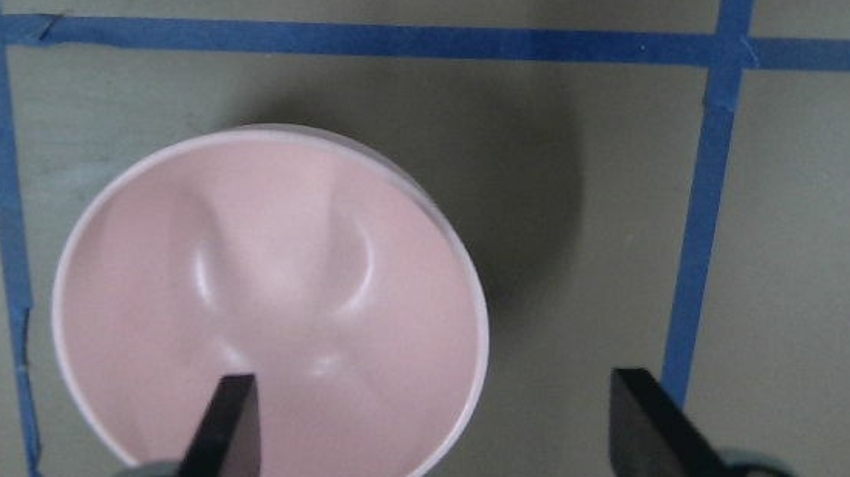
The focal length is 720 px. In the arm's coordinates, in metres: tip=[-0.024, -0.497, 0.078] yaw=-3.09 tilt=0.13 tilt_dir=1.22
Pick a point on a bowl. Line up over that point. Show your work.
Bowl: pixel (274, 252)
Where the gripper would land: (428, 277)
Gap right in the image ≈ -0.052 m
Gap up in the image ≈ 0.003 m
Image right, in the arm's axes = (cos(yaw), sin(yaw)) = (cos(-3.09), sin(-3.09)) = (-0.999, -0.052)
Image up, in the arm's axes = (-sin(yaw), cos(yaw)) = (0.052, -0.999)
Move = gap right × image right + gap up × image up = -0.052 × (-0.999, -0.052) + 0.003 × (0.052, -0.999) = (0.052, 0.000) m
New position = tip + move = (-0.024, -0.497) + (0.052, 0.000) = (0.028, -0.497) m
Length of the move = √(0.052² + 0.000²) = 0.052 m
Already lined up (within 0.02 m)? 0.052 ≥ 0.02, so no
